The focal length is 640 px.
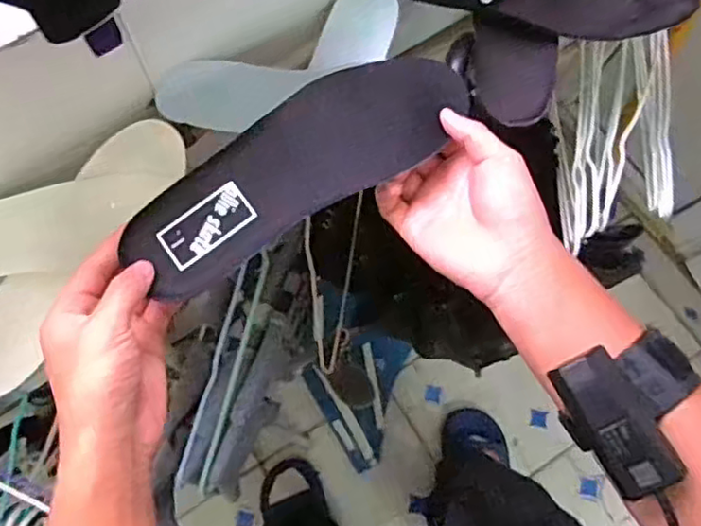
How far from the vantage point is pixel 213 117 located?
559 mm

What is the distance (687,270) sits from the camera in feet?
4.348

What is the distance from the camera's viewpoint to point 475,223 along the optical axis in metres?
0.419

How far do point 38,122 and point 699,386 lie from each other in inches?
20.60

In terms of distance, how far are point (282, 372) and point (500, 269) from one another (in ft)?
1.582

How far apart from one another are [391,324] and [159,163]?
90.3cm

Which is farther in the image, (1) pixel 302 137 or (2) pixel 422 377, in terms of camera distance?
(2) pixel 422 377

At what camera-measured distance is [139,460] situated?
369 millimetres

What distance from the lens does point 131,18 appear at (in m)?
0.534

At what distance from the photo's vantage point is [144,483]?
37.0 cm

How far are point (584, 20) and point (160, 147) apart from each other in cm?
38.6

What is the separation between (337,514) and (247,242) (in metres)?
1.016

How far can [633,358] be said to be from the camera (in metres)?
0.379

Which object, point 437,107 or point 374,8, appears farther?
point 374,8

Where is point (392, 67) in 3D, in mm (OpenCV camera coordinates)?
(28, -138, 436)

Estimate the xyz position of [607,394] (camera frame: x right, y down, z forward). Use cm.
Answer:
(12.5, 6.2, 34.1)

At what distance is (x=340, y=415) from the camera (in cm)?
134.5

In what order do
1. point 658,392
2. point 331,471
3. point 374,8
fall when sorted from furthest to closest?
point 331,471
point 374,8
point 658,392

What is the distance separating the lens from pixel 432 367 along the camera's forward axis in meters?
1.356

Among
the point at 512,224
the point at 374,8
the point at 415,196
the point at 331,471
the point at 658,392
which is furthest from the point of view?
the point at 331,471

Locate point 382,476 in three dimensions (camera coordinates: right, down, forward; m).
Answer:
(0.055, 0.409, 1.339)

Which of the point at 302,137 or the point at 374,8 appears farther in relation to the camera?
the point at 374,8

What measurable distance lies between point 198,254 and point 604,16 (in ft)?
1.327
